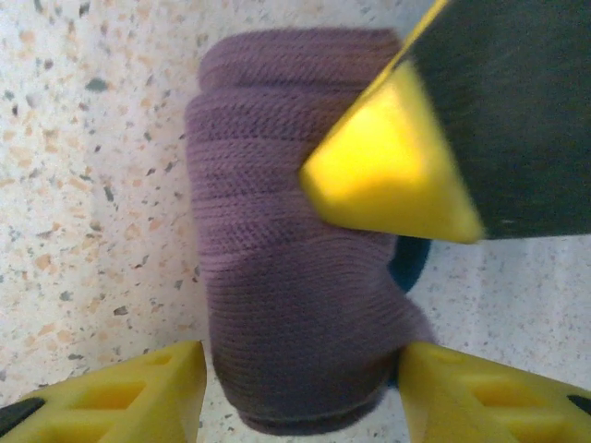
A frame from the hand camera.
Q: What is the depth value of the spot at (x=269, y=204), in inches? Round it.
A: 3 in
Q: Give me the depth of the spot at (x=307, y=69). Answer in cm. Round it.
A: 8 cm
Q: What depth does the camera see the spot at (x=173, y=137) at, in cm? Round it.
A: 11 cm
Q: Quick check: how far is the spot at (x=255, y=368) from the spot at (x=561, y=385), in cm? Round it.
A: 6 cm
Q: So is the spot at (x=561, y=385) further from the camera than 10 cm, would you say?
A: no
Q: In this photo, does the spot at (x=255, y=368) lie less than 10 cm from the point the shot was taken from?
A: yes
